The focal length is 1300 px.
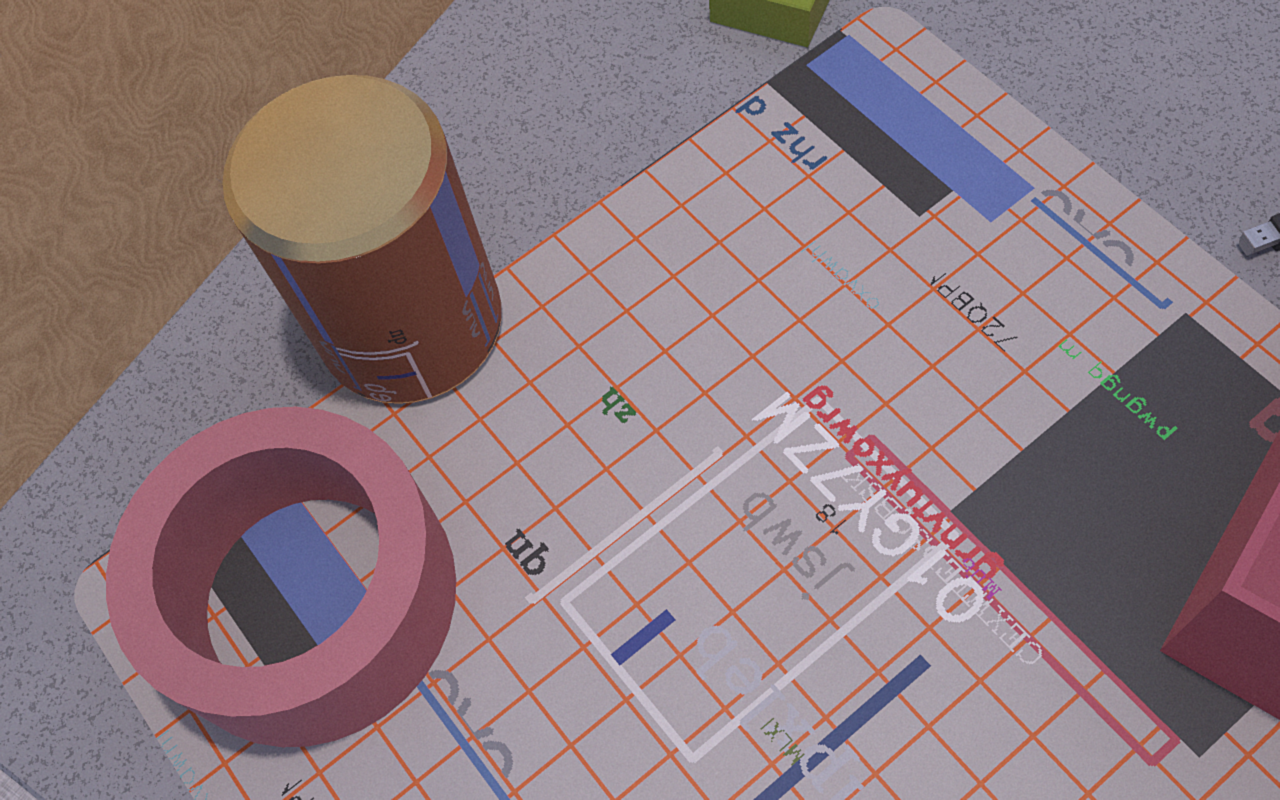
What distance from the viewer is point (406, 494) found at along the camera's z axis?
1.425 feet

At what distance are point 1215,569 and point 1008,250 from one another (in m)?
0.151

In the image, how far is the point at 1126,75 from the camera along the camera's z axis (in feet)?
1.792

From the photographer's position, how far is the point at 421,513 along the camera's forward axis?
1.414 feet

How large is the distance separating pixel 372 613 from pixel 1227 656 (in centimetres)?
27.1

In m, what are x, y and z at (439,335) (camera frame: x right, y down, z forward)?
(-0.072, -0.023, 0.467)

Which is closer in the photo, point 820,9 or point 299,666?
point 299,666

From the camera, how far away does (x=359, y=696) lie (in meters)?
0.424

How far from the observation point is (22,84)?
642mm

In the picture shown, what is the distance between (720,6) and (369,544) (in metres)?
0.274

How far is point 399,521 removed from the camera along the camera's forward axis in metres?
0.430

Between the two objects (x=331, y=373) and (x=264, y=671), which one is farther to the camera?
(x=331, y=373)

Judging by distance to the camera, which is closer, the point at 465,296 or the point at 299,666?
the point at 299,666

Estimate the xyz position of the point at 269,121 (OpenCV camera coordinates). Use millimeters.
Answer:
(-122, -92, 430)

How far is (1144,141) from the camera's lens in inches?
20.90

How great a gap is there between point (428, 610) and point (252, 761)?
0.273ft

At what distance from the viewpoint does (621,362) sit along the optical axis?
50.4 cm
